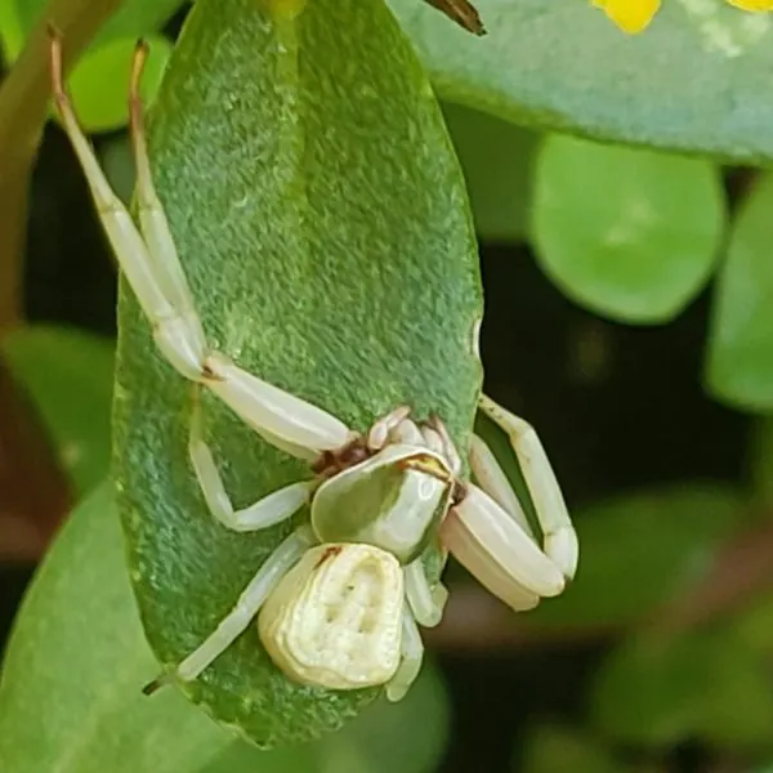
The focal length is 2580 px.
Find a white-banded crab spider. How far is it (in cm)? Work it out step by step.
Position in the image: (351, 487)
Endpoints: (52, 34), (438, 621)
Size in pixels = sqrt((438 - 52)**2 + (621 - 34)**2) = 703 px
Actual size ~ 1.9 cm
Distance from the camera = focal length * actual size / size in pixels = 2580 * 1.9 / 703 = 7.0 cm
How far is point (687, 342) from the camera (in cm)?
10.4
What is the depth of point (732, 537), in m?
0.10
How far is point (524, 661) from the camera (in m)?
0.10
